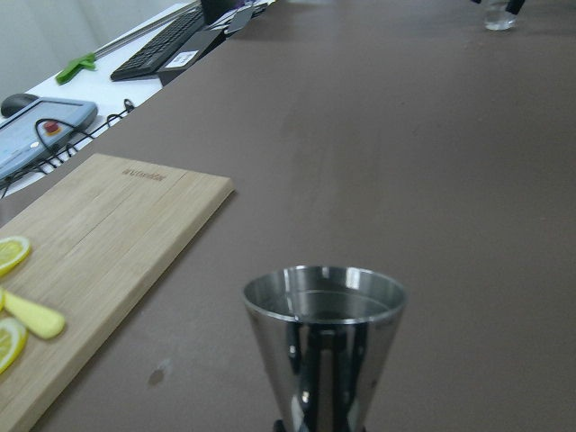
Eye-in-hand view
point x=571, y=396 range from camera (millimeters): 261
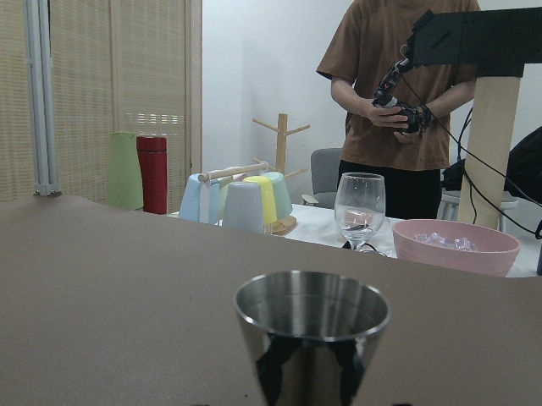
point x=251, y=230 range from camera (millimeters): 680
